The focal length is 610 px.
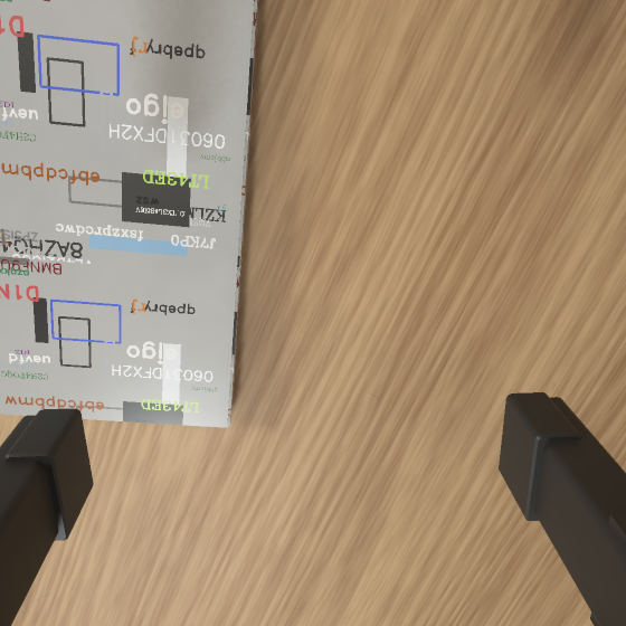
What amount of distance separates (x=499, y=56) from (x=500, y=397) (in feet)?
0.437

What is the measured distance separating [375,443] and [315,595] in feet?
0.284

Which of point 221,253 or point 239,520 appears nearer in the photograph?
point 221,253

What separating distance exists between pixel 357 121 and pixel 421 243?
0.051 metres

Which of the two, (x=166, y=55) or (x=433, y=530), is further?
(x=433, y=530)

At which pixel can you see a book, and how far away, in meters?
(123, 206), 0.206 meters

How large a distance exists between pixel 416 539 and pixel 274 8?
0.747 ft

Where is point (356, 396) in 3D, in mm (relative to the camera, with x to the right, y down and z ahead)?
(18, 35, 252)

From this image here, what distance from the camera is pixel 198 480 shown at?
262 millimetres

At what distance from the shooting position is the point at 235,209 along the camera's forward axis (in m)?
0.208

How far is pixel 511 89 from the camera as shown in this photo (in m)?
0.213

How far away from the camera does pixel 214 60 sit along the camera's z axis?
0.192 metres

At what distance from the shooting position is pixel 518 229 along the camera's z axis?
0.231m

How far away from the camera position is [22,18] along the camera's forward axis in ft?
0.605

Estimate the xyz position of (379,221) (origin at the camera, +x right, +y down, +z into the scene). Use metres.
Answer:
(0.025, -0.034, 0.227)

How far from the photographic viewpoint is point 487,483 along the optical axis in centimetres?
27.1

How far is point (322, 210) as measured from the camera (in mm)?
224

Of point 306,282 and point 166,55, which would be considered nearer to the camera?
point 166,55
